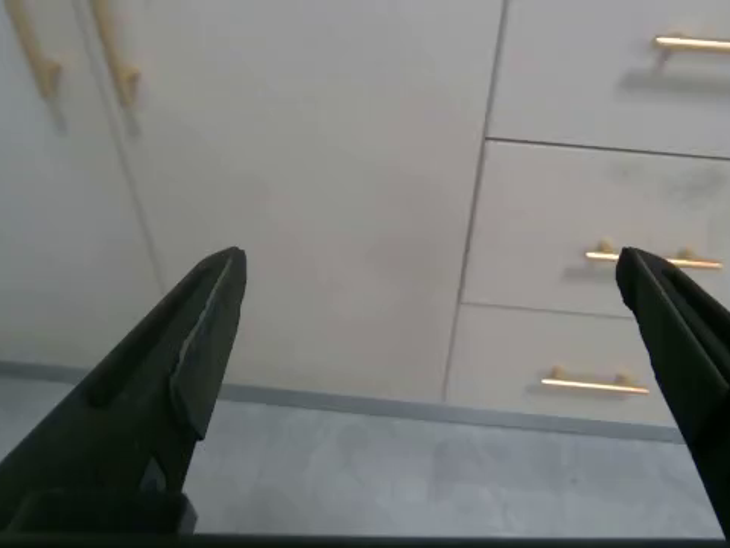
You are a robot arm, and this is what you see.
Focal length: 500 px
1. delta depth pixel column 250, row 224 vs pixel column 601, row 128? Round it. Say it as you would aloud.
thirteen centimetres
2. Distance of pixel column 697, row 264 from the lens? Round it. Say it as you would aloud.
fifty-five centimetres
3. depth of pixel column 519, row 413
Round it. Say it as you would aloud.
eighty-one centimetres
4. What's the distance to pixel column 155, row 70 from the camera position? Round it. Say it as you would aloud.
fifty centimetres
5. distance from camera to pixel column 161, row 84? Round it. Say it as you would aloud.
fifty-one centimetres
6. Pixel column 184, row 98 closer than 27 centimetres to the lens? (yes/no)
no
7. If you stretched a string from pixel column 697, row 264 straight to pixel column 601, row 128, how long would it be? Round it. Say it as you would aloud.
twenty-one centimetres
